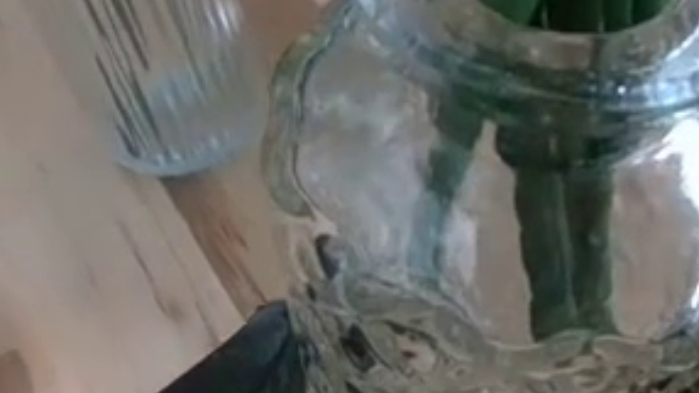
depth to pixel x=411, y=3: 7.5 centimeters
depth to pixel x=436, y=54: 7.2 centimeters
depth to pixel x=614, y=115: 7.0 centimeters
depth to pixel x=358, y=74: 8.2 centimeters
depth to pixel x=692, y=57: 7.0 centimeters
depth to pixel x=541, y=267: 7.4 centimeters
